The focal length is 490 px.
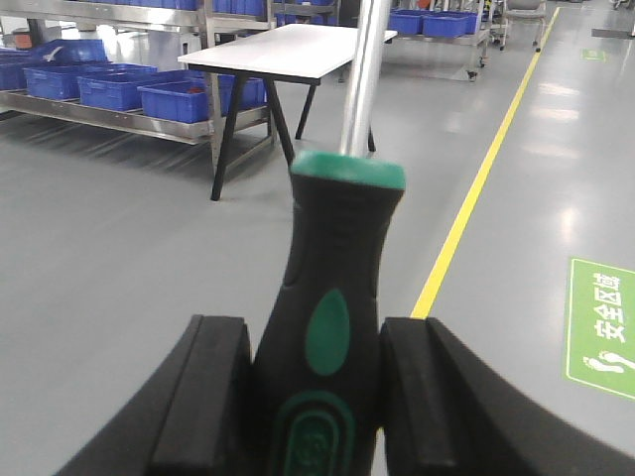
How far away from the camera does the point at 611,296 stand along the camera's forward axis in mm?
1840

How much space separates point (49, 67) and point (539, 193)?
2.95 metres

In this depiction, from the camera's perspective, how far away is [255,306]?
1.76 meters

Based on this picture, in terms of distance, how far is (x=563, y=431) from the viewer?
0.07 meters

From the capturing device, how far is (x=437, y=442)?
8.1cm

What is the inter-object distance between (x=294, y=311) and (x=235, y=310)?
169.0cm

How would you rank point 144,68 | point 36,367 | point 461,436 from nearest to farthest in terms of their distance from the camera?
point 461,436, point 36,367, point 144,68

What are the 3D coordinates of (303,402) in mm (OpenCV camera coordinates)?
(-3, 35, 96)

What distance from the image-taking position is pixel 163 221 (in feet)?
7.49

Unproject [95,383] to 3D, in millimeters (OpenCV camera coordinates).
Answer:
(-651, 478, 1458)

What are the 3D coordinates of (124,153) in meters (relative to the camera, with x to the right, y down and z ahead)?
(-1.172, -0.418, 3.008)

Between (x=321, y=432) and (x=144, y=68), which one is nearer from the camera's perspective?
(x=321, y=432)

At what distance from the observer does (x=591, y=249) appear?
6.934 feet

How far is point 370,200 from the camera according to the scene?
0.310ft

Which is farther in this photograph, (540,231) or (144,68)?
(144,68)

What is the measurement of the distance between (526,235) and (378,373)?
2298 millimetres

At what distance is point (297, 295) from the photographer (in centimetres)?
9.8

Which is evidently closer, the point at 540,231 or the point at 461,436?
the point at 461,436

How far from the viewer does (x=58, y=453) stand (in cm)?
126.1

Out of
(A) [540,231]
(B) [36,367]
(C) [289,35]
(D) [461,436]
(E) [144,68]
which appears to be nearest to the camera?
(D) [461,436]

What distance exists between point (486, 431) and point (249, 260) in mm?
1968

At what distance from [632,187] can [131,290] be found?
2.54 m

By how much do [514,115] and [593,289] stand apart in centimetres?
217.9
